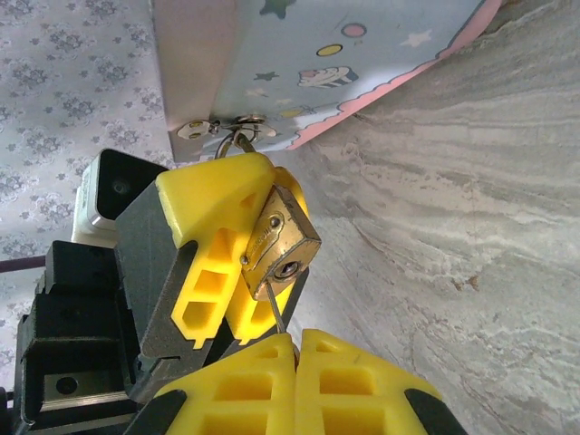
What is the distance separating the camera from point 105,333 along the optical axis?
0.126 metres

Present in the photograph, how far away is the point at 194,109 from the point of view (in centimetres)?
11.0

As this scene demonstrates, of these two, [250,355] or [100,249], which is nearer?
[250,355]

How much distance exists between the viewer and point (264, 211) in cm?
11.7

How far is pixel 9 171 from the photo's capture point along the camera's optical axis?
591 millimetres

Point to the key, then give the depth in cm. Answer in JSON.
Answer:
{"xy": [275, 311], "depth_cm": 11.6}

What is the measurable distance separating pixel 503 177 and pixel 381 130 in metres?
0.059

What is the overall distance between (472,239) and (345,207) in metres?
0.084

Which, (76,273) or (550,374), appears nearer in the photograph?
(550,374)

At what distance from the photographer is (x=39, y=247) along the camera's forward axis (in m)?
0.606

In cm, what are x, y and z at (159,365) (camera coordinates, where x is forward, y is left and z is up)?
(11.2, 4.2, -4.7)

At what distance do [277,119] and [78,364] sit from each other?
0.368ft

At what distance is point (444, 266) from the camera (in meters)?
0.120

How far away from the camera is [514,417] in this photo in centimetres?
10.2

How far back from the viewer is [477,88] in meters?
0.095

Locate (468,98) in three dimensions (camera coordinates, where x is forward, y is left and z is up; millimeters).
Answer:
(98, -50, 33)

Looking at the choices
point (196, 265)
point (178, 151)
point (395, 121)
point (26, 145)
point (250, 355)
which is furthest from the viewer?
point (26, 145)

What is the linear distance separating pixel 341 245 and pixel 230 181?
0.100 metres
